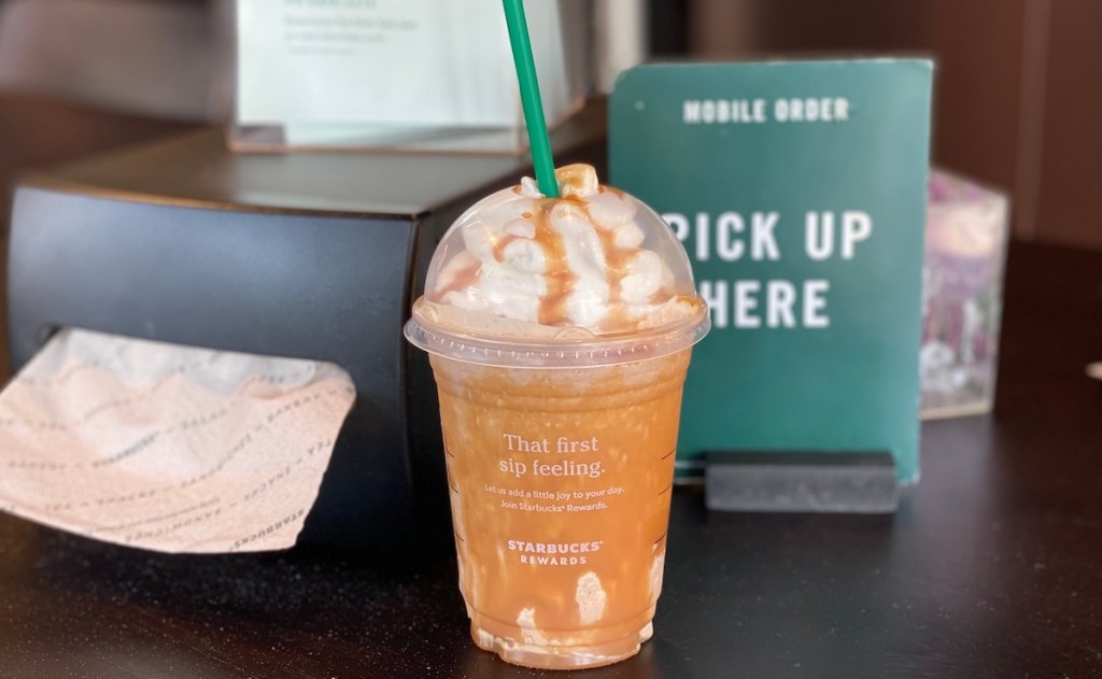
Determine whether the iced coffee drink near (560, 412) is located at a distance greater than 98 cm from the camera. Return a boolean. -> false
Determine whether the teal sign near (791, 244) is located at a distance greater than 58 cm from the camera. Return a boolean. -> true
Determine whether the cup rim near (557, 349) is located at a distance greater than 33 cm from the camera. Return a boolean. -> true
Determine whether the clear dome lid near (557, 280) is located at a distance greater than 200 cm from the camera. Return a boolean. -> false
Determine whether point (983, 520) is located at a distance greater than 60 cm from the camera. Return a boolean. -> true
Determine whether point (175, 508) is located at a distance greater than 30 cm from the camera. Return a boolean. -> true
